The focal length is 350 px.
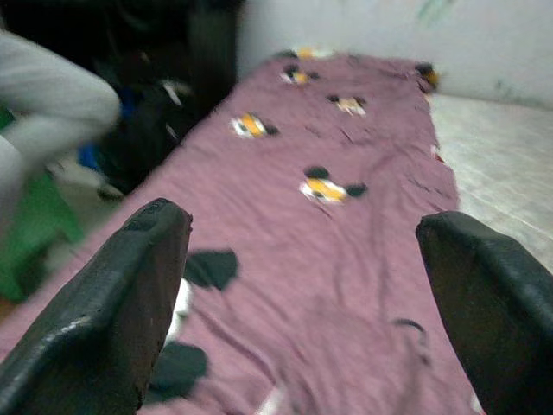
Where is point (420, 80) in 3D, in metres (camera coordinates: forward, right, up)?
(1.185, 0.494, 0.421)

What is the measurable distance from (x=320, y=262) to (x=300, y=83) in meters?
0.773

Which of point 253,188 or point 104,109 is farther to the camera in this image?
point 104,109

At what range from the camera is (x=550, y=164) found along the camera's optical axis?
86.1 centimetres

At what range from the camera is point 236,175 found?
731mm

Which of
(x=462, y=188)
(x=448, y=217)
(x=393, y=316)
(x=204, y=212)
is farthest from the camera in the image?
(x=462, y=188)

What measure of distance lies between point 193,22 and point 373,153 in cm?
64.6

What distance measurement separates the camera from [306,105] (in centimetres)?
101.4

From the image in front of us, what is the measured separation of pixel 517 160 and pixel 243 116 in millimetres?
706

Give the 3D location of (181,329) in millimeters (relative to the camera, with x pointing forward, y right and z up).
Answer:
(427, -113, -151)

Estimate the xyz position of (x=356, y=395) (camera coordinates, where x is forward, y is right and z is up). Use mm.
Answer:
(323, 75, -175)

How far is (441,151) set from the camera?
891 millimetres

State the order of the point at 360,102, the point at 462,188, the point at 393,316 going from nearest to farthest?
the point at 393,316, the point at 462,188, the point at 360,102

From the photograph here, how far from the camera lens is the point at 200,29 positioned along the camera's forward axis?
106.1 centimetres

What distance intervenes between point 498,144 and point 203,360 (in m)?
0.931

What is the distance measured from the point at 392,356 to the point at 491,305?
33.0 cm

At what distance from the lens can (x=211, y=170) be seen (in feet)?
2.430

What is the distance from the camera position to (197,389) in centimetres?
36.7

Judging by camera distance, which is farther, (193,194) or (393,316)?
(193,194)

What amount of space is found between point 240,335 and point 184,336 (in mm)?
67

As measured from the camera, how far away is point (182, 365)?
0.389 metres

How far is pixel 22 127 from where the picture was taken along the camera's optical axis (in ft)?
2.596

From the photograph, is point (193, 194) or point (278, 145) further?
point (278, 145)
